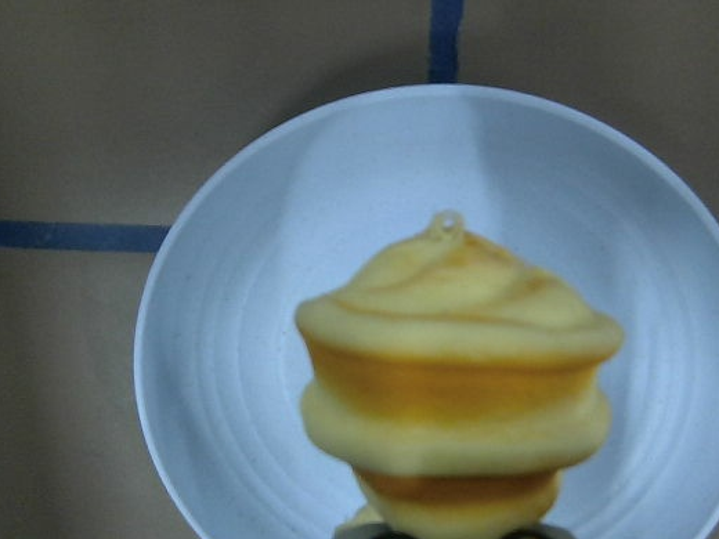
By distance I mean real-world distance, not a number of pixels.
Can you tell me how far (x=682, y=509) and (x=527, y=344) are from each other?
12.8 cm

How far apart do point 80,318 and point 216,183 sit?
0.304ft

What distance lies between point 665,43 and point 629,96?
0.059 feet

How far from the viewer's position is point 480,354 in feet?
0.424

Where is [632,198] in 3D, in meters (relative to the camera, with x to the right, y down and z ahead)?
(0.082, -0.021, 0.189)

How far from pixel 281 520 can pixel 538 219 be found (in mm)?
148

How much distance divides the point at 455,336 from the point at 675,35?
128mm

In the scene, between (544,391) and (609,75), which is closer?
(544,391)

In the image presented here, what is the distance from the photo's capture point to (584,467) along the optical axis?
0.233m

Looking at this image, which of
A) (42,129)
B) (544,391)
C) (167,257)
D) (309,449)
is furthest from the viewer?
(309,449)

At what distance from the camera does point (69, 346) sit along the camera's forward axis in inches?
9.86

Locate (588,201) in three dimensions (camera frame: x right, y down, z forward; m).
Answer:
(0.072, -0.022, 0.199)

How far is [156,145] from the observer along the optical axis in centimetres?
22.2

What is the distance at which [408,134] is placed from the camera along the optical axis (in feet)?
0.636

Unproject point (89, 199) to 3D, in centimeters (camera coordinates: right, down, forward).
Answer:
(-9.5, -2.5, 23.1)

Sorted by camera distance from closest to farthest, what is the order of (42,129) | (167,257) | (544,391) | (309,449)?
1. (544,391)
2. (167,257)
3. (42,129)
4. (309,449)

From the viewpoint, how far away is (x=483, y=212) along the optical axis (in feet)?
0.688

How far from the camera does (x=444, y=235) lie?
0.482 ft

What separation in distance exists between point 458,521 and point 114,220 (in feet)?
0.547

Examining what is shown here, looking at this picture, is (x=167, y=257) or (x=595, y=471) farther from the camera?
(x=595, y=471)

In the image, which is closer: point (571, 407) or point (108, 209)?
point (571, 407)

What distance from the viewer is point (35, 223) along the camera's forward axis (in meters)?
0.237

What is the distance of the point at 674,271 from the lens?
19.7 centimetres
